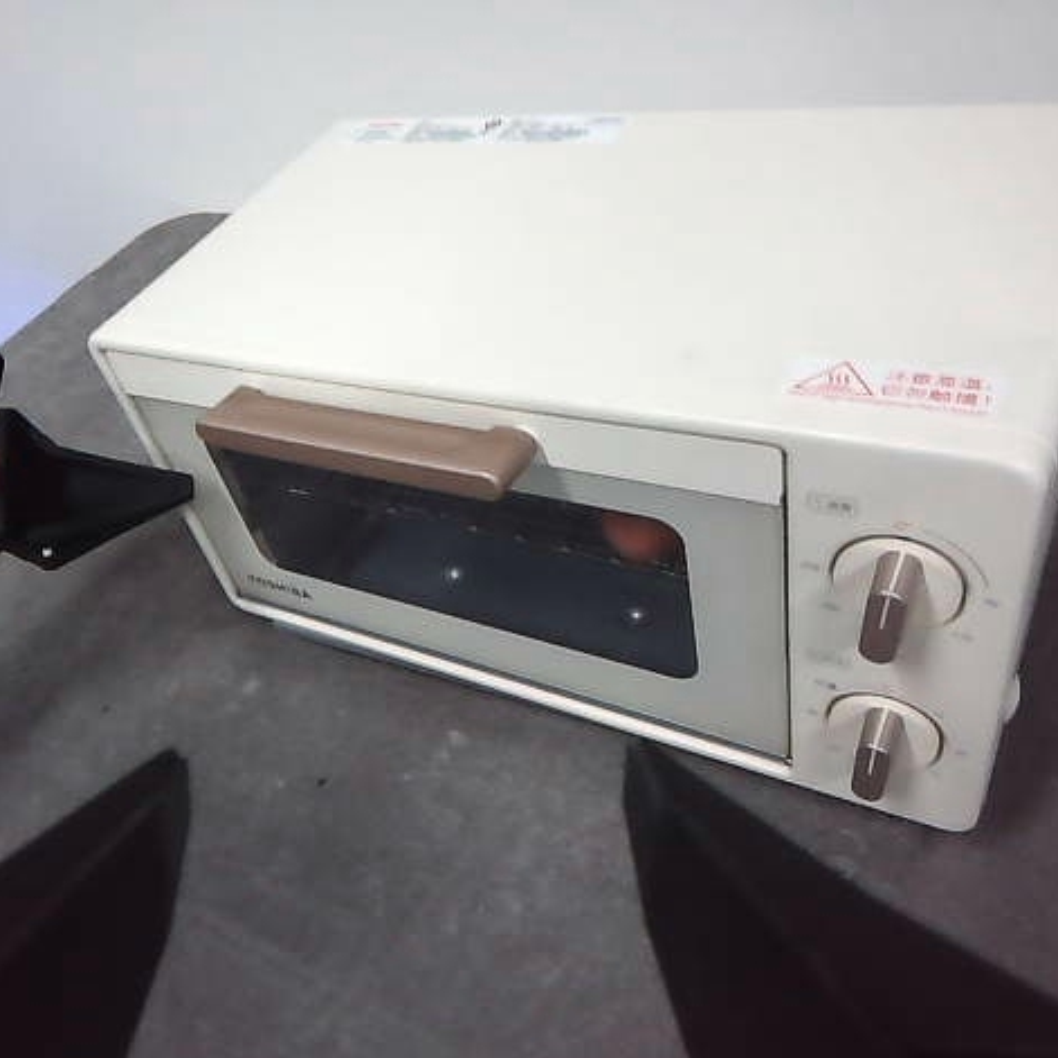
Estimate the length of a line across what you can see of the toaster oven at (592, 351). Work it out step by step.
Physical span ≈ 26.4 cm
Edge pixels: (514, 695), (648, 113)
Apparent span = sqrt((648 - 514)^2 + (695 - 113)^2) = 597 px
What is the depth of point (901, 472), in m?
0.273
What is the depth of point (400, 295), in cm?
39.2
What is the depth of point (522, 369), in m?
0.336
